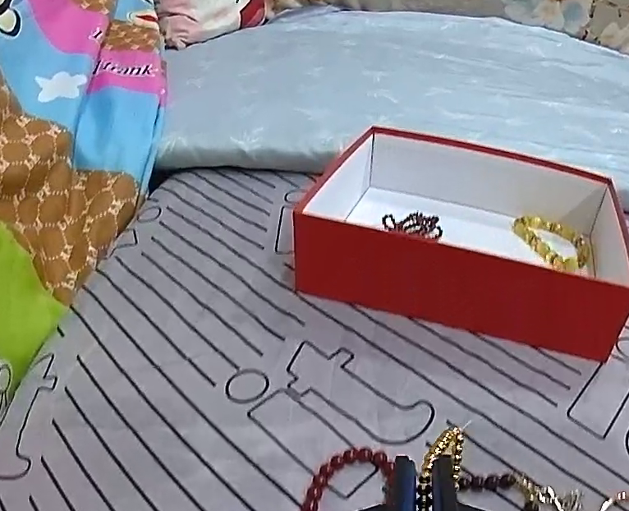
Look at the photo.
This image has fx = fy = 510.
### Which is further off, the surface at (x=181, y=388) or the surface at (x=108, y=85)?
the surface at (x=108, y=85)

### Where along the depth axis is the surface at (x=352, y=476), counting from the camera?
242 millimeters

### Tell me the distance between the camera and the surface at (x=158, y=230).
438 millimeters

